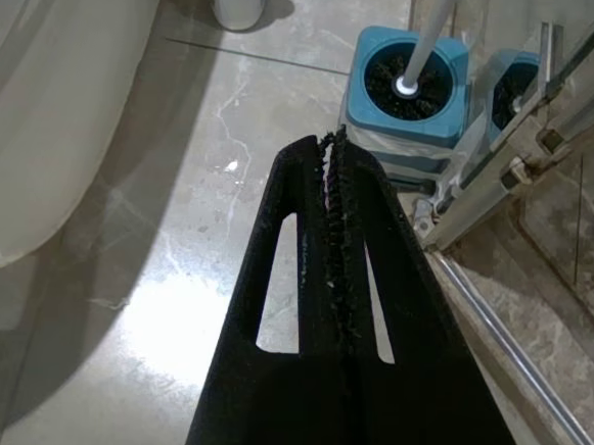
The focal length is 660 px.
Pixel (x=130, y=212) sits 70.6 cm from the camera.
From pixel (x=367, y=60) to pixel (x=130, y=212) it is 30.4 cm.
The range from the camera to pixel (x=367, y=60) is 58.3 cm.
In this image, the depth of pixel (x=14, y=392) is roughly 65.2 cm.
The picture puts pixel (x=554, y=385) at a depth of 63.9 cm.
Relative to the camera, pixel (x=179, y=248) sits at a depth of 70.1 cm.
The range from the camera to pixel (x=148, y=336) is 67.7 cm.
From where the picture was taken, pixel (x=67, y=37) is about 59.9 cm away.
